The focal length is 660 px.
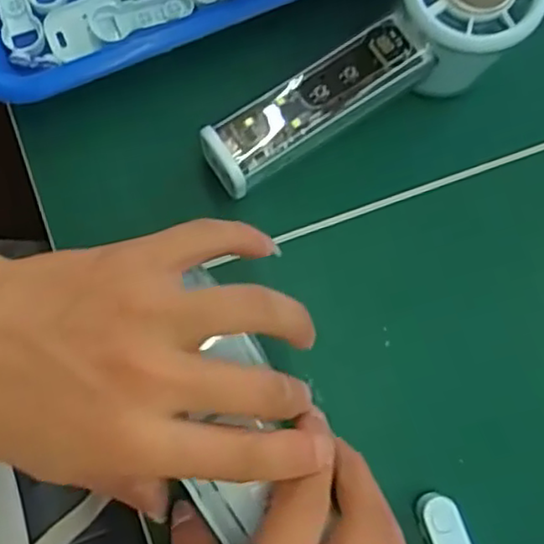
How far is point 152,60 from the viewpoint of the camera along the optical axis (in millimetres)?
282

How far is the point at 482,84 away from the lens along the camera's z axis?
0.322m

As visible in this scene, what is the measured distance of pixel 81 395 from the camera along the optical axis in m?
0.197

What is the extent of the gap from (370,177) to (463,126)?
49 millimetres

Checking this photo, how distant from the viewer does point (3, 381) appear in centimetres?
19.5

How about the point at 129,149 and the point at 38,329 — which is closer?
the point at 38,329

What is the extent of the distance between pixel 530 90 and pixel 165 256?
0.207 m

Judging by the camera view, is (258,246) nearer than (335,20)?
Yes

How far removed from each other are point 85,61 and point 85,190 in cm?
6.3

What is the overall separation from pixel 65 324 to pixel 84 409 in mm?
26

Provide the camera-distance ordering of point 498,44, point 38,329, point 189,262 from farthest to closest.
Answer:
point 498,44, point 189,262, point 38,329

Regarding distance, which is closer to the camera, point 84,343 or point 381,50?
point 84,343

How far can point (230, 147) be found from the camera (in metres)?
0.270

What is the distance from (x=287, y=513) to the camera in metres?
0.231

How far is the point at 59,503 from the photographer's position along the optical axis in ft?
1.127

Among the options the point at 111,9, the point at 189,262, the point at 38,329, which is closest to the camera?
the point at 38,329

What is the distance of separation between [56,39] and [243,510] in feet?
0.736

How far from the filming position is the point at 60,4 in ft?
0.979

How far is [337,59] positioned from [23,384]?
0.179 meters

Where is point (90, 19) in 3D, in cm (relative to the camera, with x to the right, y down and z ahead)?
(-8.7, -12.2, 30.1)

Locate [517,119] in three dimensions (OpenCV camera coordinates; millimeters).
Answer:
(115, -73, 322)

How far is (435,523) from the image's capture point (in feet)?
0.921

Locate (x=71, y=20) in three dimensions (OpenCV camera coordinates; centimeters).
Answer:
(-9.6, -12.1, 30.0)
